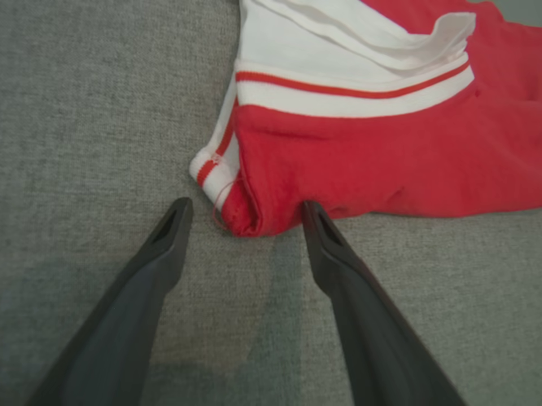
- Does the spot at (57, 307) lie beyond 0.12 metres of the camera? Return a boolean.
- false
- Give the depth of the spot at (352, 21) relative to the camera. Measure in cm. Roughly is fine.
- 11 centimetres
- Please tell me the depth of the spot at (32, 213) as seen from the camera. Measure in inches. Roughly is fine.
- 3 inches
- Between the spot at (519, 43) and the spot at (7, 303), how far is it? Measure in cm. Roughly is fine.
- 35 centimetres
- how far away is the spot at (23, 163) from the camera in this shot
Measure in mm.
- 68 millimetres
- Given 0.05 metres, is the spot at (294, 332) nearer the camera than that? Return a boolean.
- false
